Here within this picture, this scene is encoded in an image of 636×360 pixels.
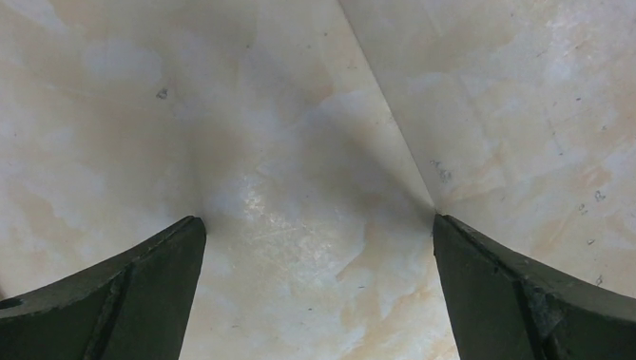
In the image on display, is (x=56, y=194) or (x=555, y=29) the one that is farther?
(x=56, y=194)

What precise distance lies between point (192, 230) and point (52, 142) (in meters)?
0.060

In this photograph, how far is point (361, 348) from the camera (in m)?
0.177

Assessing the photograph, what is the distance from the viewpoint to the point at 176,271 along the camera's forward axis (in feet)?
0.393

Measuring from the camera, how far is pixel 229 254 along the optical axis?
159 millimetres

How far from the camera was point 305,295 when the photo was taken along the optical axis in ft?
0.546

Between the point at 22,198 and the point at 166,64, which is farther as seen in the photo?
the point at 22,198

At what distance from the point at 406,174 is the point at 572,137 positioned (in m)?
0.057

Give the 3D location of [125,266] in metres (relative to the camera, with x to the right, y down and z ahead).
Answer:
(-0.045, 0.020, 0.095)

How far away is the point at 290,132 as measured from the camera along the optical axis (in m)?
0.139

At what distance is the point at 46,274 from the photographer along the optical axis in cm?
16.6

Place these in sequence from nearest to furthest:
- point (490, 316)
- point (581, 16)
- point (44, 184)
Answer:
point (490, 316), point (581, 16), point (44, 184)

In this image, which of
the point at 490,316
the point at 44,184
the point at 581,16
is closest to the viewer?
the point at 490,316

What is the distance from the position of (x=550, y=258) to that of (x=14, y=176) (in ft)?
0.664

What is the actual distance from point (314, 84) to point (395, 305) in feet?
0.312

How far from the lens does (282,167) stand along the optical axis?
14.4 cm

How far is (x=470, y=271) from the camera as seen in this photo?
11.5 cm

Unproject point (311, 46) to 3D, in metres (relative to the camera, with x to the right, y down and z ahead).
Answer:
(-0.002, -0.042, 0.128)

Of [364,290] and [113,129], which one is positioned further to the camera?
[364,290]

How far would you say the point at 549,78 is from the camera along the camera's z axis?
130mm

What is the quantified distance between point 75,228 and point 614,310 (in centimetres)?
16.7

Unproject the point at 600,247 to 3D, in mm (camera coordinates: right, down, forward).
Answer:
(107, 26, 155)

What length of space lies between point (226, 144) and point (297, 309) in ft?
0.244
